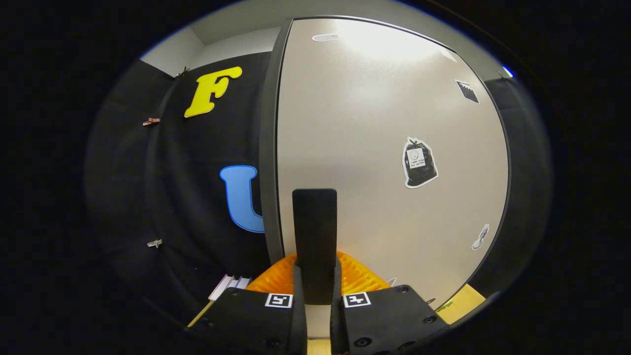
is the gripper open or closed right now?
looks closed, fingers hidden behind a dark bar
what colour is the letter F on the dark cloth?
yellow
how about the spot located at column 314, row 231, is it farther than 70 mm from the camera
Yes.
Depth estimate for the small square marker located at column 279, row 300, please. Measure in mm.
59 mm.
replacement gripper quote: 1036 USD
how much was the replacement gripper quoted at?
The replacement gripper was quoted at 1036 USD.
How far are the spot at pixel column 246, row 145 and the spot at pixel column 292, row 171 from each other in mm?
523 mm.
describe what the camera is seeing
Fisheye view over a gripper with orange fingers facing a pale panel with stickers, next to black cloth with big letter shapes on it.
